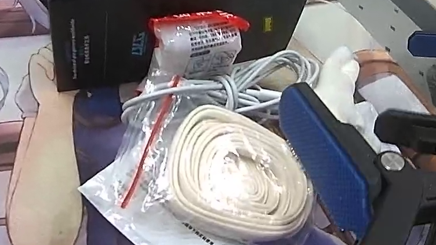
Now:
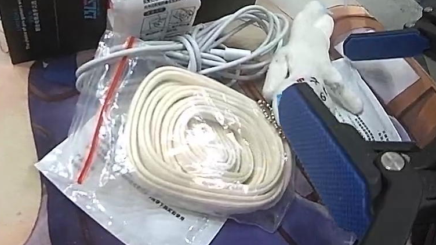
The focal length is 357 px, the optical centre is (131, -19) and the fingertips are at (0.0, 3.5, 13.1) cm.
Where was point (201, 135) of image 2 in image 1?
[236, 169]
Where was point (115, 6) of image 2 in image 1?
[165, 47]
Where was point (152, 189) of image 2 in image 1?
[188, 215]
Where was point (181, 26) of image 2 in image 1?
[221, 67]
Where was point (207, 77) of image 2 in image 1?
[243, 115]
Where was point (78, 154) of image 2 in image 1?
[120, 181]
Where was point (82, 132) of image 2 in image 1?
[126, 161]
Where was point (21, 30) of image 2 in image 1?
[70, 61]
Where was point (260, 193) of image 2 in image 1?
[283, 223]
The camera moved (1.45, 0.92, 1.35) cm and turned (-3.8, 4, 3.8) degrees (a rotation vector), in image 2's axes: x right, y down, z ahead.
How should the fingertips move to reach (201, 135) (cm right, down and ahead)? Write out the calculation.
Match in image 1: (236, 169)
Lens distortion: too large to triangulate
Depth by eye ≈ 14.9 cm
Right of the camera ≈ 3.2 cm
Down from the camera ≈ 7.0 cm
Offset = (right, down, depth) - fingertips = (3.2, 7.0, 14.9) - (0.0, 3.5, 13.1) = (3.2, 3.5, 1.8) cm
Between the fingers? no
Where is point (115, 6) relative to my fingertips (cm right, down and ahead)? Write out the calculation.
Match in image 1: (165, 47)
Lens distortion: small
Corrected for the turn = (165, 47) rotated by (3.8, -4, -3.8) degrees = (143, 21)
Disparity in x = 143 - 115 = 28 px
Pixels from centre = 143 - 131 = 12 px
Depth = (focal length * move right - pixels from centre * move ahead) / disparity = (357 * 1.45 - 12 * 1.35) / 28 = (517.65 - 16.2) / 28 = 501.45 / 28 = 17.9 cm
Right of the camera = (x - centre x) * depth / focal length = (115 - 131) * 17.9 / 357 = -0.8 cm
Down from the camera = (y - centre y) * depth / focal length = (6 - (-19)) * 17.9 / 357 = 1.3 cm
Offset = (right, down, depth) - fingertips = (-0.8, 1.3, 17.9) - (0.0, 3.5, 13.1) = (-0.8, -2.2, 4.8) cm
Between the fingers? no
